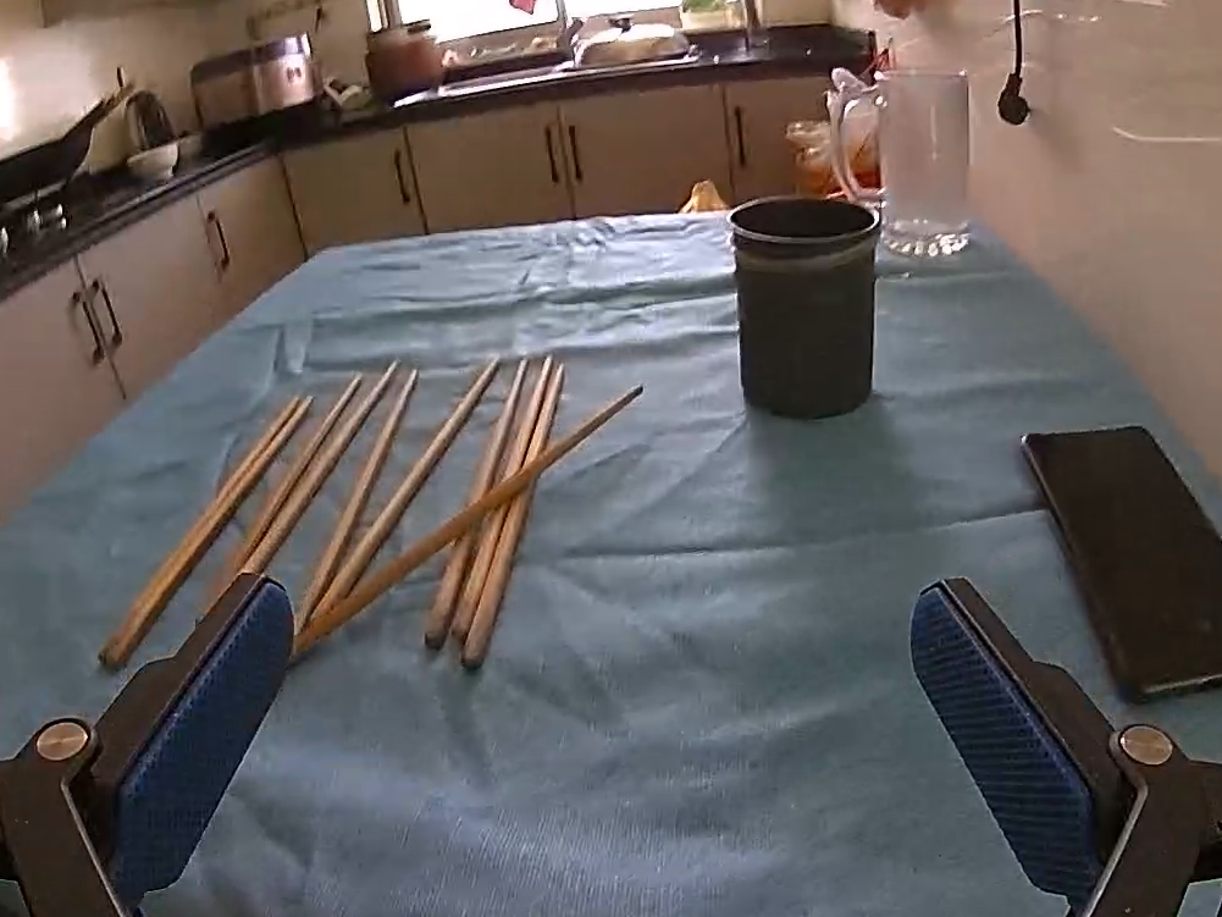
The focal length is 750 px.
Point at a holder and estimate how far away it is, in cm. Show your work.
Position in the image: (806, 321)
Endpoints: (736, 308), (874, 308)
Size in pixels = 874 − 736 = 138 px
True size ≈ 7.2 cm
Distance = focal length × true size / size in pixels = 750 × 7.2 / 138 = 39.1 cm
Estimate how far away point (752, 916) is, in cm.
15.9
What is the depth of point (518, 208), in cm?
170.4
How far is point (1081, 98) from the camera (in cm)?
57.9
